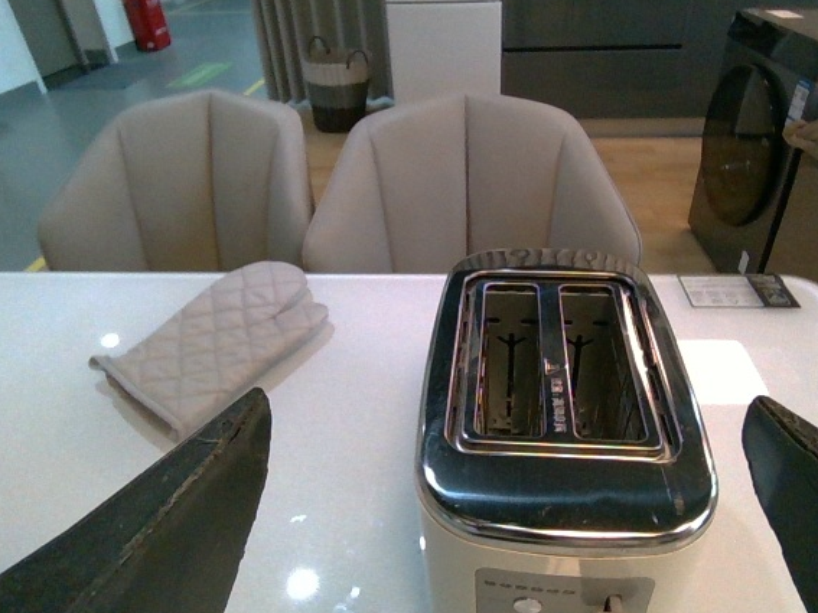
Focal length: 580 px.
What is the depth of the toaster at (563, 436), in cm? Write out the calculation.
Physical span ~ 14.5 cm
Endpoints: (419, 436), (704, 436)
Span in pixels = 704 - 419 = 285 px
Distance = focal length * physical span / span in pixels = 580 * 14.5 / 285 = 29.5 cm
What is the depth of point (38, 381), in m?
0.62
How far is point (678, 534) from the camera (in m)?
0.25
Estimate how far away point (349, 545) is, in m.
0.46
